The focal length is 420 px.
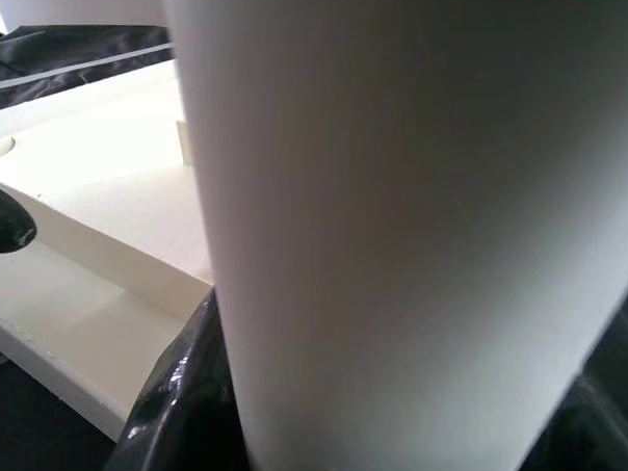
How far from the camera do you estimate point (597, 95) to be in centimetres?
3.9

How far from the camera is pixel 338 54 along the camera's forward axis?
1.58 inches

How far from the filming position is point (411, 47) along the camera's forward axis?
0.04 metres

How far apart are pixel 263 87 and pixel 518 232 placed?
3.1 cm

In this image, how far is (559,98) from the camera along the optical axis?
39mm

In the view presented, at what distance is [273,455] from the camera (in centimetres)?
6.1

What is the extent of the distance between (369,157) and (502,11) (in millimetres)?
17

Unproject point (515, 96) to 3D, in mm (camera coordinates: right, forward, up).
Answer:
(19, 39, 13)

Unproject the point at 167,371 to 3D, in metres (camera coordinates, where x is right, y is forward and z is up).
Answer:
(-0.021, 0.061, -0.020)

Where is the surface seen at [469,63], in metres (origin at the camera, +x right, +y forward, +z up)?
(0.014, 0.038, 0.016)

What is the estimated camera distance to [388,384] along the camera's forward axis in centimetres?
5.6

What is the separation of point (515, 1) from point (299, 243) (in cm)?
3.2

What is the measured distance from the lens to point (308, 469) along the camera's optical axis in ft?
0.20

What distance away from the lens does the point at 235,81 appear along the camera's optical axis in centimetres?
4.5

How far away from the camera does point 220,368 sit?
6.2 centimetres

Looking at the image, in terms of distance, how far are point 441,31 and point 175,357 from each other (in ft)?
0.18

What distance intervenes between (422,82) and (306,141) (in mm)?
13
